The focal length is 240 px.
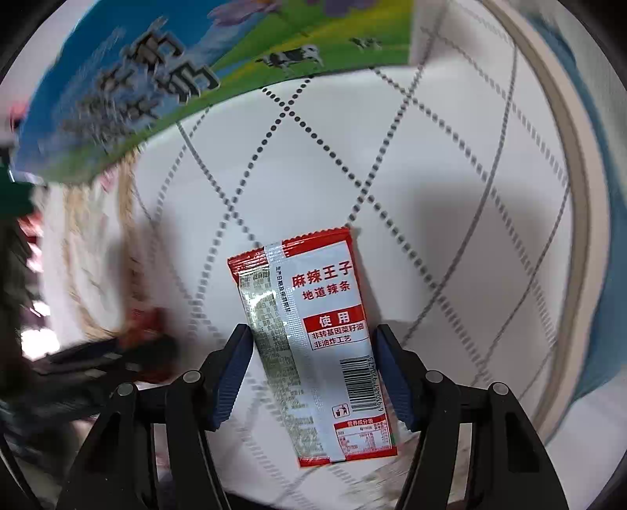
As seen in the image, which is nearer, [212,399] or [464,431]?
[212,399]

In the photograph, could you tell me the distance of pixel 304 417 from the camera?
11.2cm

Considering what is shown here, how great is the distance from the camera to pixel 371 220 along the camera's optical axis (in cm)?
11.1

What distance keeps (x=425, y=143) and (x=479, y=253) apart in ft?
0.202

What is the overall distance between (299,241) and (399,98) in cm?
9.7

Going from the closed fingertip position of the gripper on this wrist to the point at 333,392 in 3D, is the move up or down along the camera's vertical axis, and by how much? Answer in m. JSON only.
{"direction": "down", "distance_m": 0.027}

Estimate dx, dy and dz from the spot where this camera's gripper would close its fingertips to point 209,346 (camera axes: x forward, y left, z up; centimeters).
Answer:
(0.6, 6.7, -1.6)

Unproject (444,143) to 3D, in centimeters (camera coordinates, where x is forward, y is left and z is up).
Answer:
(10.0, -6.7, 6.1)

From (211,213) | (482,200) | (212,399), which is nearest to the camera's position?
(212,399)

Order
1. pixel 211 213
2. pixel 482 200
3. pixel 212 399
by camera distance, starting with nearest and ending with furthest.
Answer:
pixel 212 399 < pixel 482 200 < pixel 211 213

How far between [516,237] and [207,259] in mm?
172

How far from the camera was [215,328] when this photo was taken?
134 millimetres

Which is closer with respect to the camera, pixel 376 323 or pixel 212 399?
pixel 212 399

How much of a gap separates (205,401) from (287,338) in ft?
0.178

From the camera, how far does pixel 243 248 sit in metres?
0.127

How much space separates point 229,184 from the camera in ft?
0.422

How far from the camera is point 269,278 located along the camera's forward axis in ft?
0.366

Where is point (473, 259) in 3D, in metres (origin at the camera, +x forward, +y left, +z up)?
(0.100, -0.077, 0.002)

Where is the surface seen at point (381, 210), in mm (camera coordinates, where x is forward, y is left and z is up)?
(110, -32, 25)

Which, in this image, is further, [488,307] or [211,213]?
[211,213]

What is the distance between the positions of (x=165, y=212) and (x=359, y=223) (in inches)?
5.12

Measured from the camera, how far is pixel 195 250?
0.445ft

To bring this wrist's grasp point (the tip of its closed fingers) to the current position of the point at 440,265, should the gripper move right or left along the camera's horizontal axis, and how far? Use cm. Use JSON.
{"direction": "right", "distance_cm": 5.9}

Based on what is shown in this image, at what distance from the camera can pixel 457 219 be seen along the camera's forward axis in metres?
0.101

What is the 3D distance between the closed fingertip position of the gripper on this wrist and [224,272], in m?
0.061

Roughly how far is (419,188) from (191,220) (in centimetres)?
13.2

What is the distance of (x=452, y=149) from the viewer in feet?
0.326
